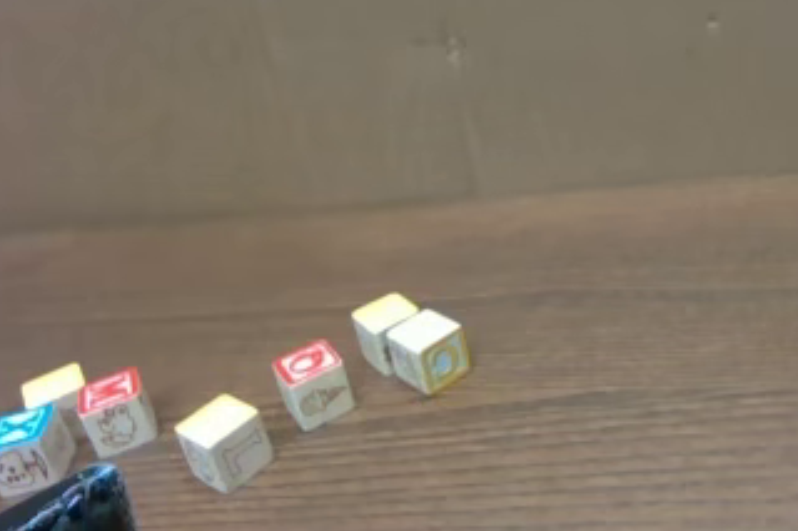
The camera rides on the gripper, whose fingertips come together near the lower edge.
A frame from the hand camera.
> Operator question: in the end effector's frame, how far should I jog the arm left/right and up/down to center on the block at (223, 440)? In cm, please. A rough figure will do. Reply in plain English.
The gripper should go 14 centimeters to the left and 18 centimeters down.
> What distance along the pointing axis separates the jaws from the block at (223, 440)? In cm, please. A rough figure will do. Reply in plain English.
Around 23 centimeters to go.
